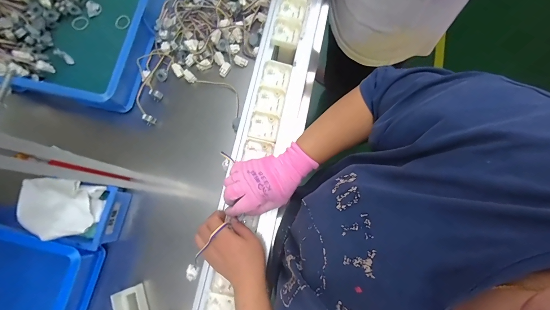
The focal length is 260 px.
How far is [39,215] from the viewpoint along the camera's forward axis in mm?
467

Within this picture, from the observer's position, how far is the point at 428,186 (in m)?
0.206

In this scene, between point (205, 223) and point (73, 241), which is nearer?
point (205, 223)

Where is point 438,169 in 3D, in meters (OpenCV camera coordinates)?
(0.130, 0.012, 0.203)

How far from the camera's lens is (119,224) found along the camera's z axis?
54.5 cm

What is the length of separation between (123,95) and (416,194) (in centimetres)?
62.8

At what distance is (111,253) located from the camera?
55.9 centimetres

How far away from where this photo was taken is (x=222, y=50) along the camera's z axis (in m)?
0.623

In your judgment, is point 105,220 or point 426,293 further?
point 105,220

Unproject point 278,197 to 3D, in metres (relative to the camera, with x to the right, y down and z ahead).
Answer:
(0.005, 0.061, 0.369)

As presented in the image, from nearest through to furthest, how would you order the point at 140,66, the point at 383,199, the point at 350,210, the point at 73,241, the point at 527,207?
1. the point at 527,207
2. the point at 383,199
3. the point at 350,210
4. the point at 73,241
5. the point at 140,66

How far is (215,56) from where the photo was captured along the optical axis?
0.616 metres

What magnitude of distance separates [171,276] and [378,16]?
0.813 meters

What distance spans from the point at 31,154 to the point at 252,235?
0.321m

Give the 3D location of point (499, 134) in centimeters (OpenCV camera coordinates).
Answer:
(15.5, -1.4, 17.6)

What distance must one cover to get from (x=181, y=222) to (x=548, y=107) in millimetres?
769

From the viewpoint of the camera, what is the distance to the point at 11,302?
2.154 feet

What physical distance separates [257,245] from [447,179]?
26.4 centimetres

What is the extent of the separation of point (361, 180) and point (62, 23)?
2.749 feet

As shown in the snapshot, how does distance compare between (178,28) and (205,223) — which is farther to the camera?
(178,28)

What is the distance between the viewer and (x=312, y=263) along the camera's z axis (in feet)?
0.911

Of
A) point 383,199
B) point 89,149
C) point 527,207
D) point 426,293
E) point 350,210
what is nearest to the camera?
point 527,207

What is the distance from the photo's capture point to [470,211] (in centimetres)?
17.8
